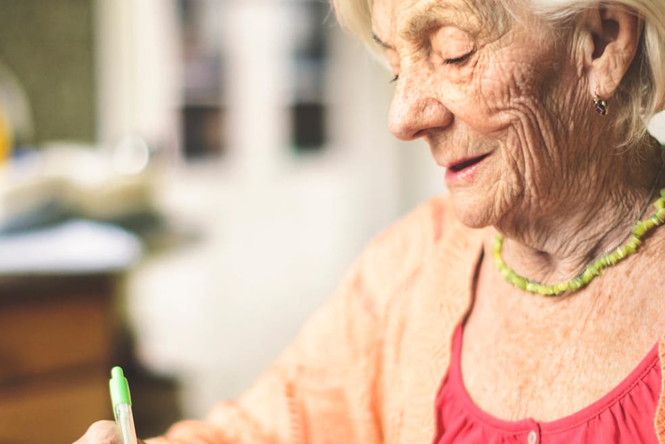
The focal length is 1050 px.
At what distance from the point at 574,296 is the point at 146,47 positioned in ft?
7.93

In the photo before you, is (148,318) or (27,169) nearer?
(27,169)

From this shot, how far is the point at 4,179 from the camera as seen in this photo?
2282 mm

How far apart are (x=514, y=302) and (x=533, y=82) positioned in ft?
0.86

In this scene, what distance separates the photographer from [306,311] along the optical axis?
373 cm

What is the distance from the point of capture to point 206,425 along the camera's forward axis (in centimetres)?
127

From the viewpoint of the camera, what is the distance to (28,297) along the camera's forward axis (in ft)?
7.07

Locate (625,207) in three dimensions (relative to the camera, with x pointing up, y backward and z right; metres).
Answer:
(0.02, -1.16, 0.32)

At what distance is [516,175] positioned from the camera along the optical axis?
113cm

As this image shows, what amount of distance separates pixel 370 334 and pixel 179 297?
216 centimetres

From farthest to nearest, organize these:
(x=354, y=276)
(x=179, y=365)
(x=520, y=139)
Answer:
1. (x=179, y=365)
2. (x=354, y=276)
3. (x=520, y=139)

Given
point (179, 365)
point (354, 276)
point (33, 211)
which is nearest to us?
point (354, 276)

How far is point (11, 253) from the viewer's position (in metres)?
2.19

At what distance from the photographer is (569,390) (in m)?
1.11

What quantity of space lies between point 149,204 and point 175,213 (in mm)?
578

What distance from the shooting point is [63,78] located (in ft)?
9.90

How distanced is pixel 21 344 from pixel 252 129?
5.49 ft

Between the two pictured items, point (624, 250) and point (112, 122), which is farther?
point (112, 122)

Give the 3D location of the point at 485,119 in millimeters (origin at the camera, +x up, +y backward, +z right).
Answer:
(107, -1107, 159)

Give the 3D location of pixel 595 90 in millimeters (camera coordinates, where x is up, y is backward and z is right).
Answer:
(138, -1121, 278)

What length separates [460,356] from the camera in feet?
4.04

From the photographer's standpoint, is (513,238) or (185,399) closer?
(513,238)

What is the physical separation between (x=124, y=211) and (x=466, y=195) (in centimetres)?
162
